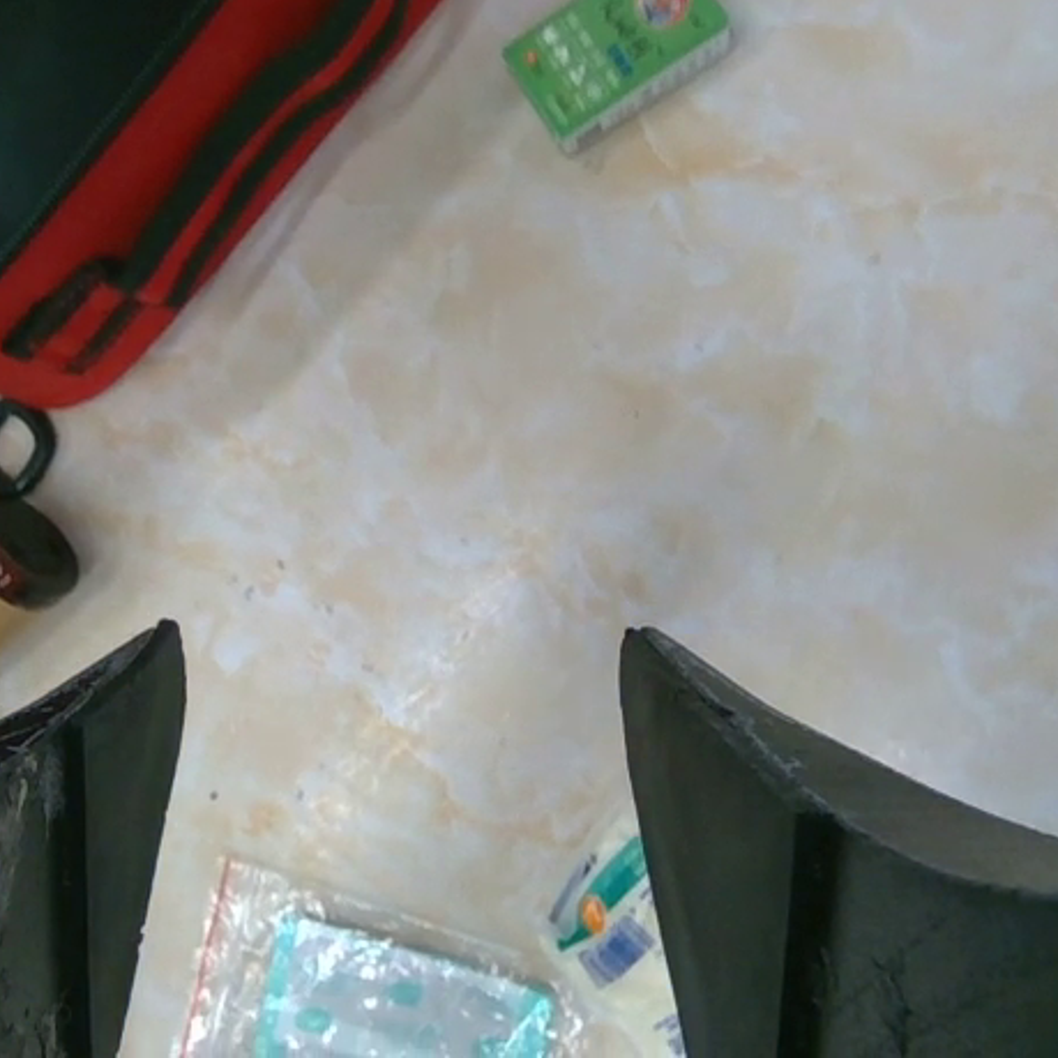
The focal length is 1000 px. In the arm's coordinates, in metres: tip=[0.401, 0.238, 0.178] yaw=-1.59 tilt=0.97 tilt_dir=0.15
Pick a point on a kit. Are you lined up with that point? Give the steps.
Kit: pixel (213, 139)
Spot straight below the gripper: (530, 623)
Gap right in the image ≈ -0.081 m
Gap up in the image ≈ 0.134 m
Image right, in the arm's axes = (cos(yaw), sin(yaw)) = (cos(-1.59), sin(-1.59)) = (-0.019, -1.000)
Image up, in the arm's axes = (-sin(yaw), cos(yaw)) = (1.000, -0.019)
Move = gap right × image right + gap up × image up = -0.081 × (-0.019, -1.000) + 0.134 × (1.000, -0.019) = (0.136, 0.078) m
Target = tip + move = (0.401, 0.238) + (0.136, 0.078) = (0.537, 0.316) m
Distance to move = √(0.136² + 0.078²) = 0.157 m
Lined up (within 0.02 m)? 0.157 ≥ 0.02, so no
